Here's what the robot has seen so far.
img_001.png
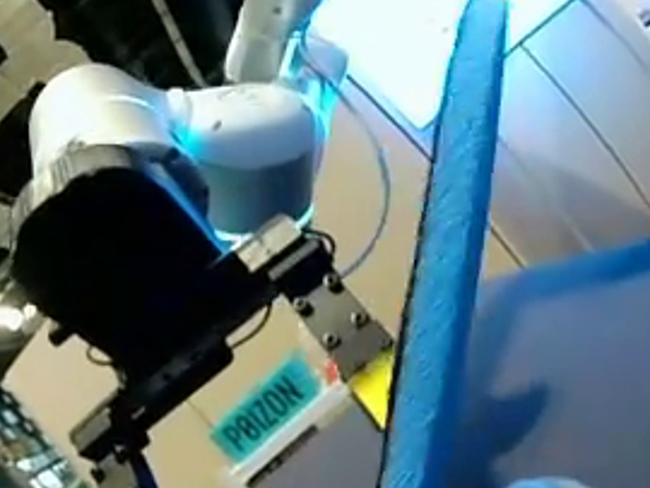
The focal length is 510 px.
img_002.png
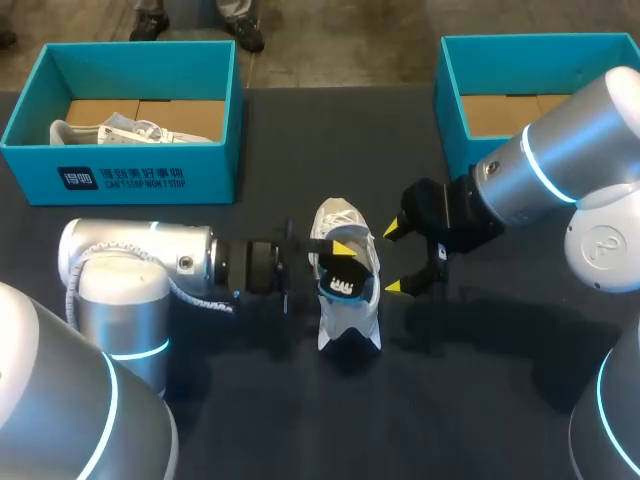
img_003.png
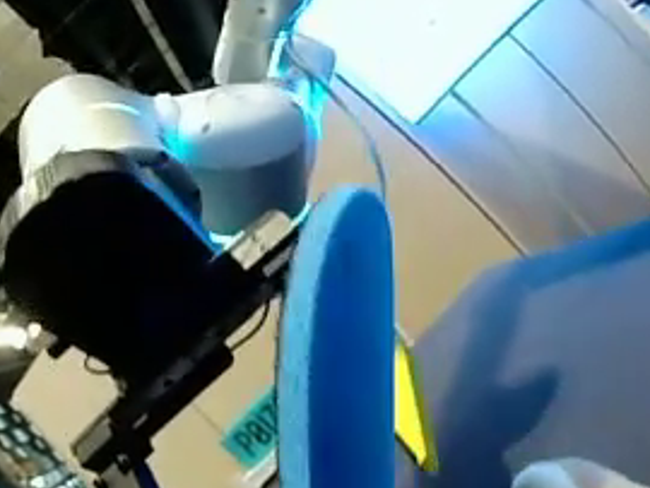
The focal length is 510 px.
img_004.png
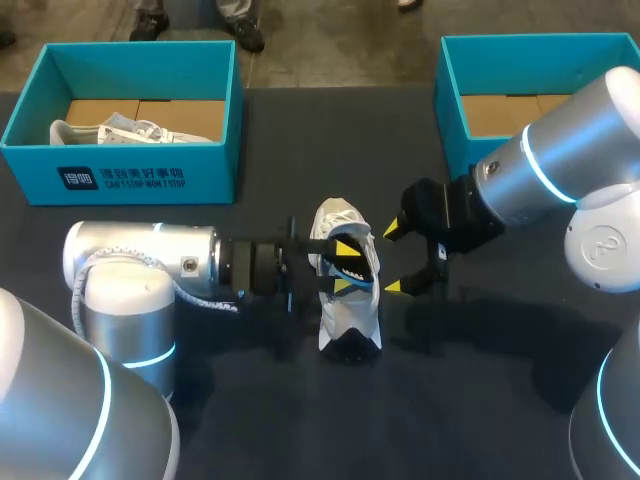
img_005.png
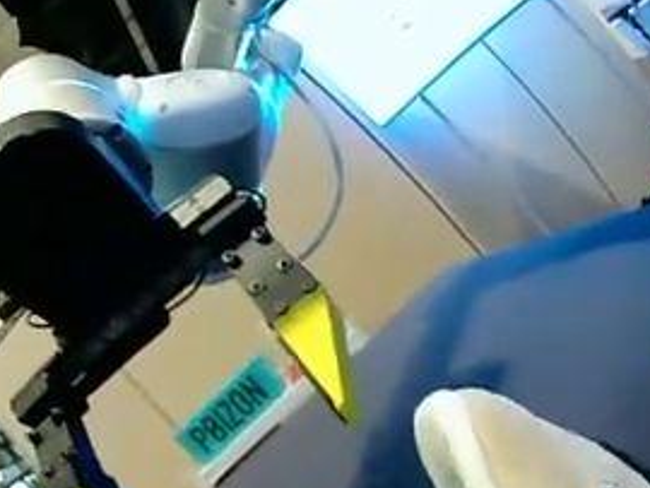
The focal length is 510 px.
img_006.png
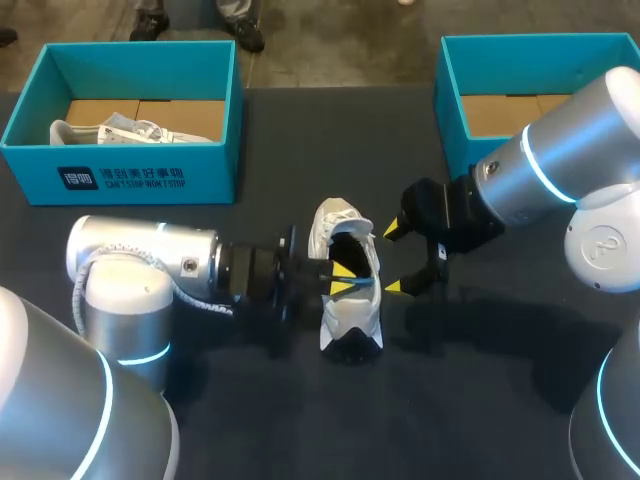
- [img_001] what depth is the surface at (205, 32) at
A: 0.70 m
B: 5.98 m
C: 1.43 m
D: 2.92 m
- B
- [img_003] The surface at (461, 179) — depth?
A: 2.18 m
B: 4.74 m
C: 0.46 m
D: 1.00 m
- A
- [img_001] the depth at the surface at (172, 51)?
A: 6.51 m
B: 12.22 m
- A
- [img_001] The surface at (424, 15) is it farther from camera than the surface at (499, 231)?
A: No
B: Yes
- A
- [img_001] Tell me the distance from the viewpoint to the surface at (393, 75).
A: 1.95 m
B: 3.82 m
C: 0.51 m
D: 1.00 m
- A
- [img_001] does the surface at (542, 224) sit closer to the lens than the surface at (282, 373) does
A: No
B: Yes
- A
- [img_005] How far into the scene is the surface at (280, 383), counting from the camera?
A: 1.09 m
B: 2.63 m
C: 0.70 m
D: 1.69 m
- D
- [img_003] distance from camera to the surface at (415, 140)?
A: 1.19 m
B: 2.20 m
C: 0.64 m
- B
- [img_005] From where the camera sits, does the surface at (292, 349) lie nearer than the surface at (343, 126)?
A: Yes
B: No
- A
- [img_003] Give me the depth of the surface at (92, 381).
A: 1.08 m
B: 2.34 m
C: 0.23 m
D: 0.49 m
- B
